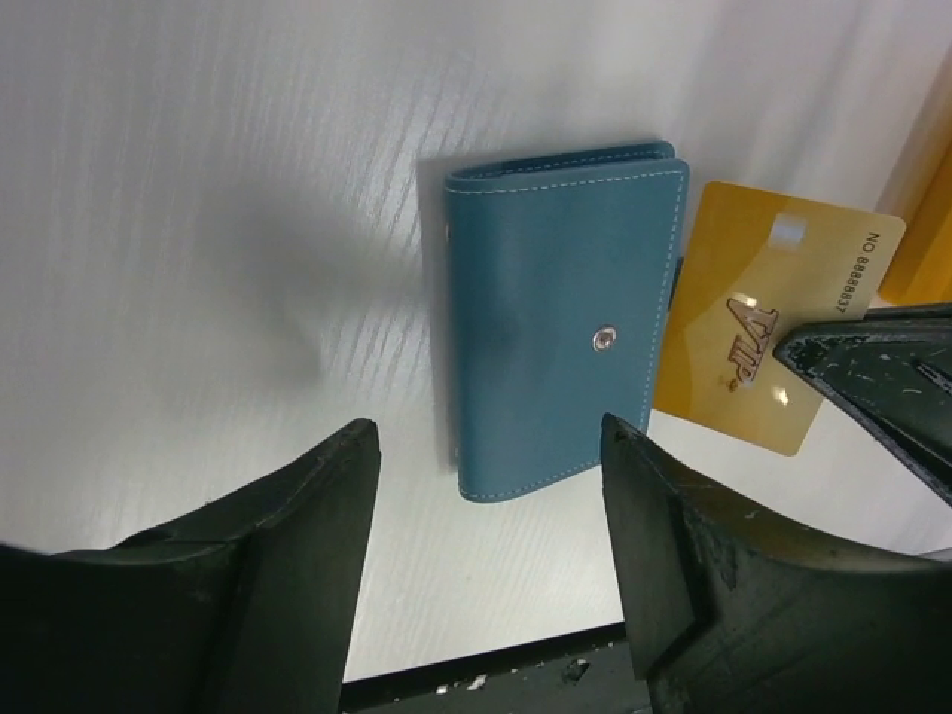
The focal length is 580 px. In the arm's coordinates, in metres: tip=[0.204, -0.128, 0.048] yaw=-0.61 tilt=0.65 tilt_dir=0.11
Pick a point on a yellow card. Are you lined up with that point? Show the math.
Yellow card: pixel (775, 261)
Going straight down, the gripper lands at: (429, 374)
Error right in the picture ≈ 0.098 m
Error up in the picture ≈ 0.032 m
Picture right, in the arm's axes = (cos(yaw), sin(yaw)) = (cos(-0.61), sin(-0.61)) = (0.820, -0.573)
Picture up, in the arm's axes = (-sin(yaw), cos(yaw)) = (0.573, 0.820)
Move = error right × picture right + error up × picture up = 0.098 × (0.820, -0.573) + 0.032 × (0.573, 0.820) = (0.099, -0.030) m
Goal = tip + move = (0.204, -0.128) + (0.099, -0.030) = (0.303, -0.158) m
Length of the move = √(0.099² + (-0.030)²) = 0.103 m
Lined up (within 0.02 m)? 0.103 ≥ 0.02, so no
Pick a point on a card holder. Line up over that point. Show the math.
Card holder: pixel (563, 241)
Going straight down, the gripper lands at: (429, 374)
Error right in the picture ≈ 0.033 m
Error up in the picture ≈ 0.042 m
Picture right, in the arm's axes = (cos(yaw), sin(yaw)) = (cos(-0.61), sin(-0.61)) = (0.820, -0.573)
Picture up, in the arm's axes = (-sin(yaw), cos(yaw)) = (0.573, 0.820)
Move = error right × picture right + error up × picture up = 0.033 × (0.820, -0.573) + 0.042 × (0.573, 0.820) = (0.051, 0.016) m
Goal = tip + move = (0.204, -0.128) + (0.051, 0.016) = (0.255, -0.112) m
Length of the move = √(0.051² + 0.016²) = 0.053 m
Lined up already (within 0.02 m)? 0.053 ≥ 0.02, so no
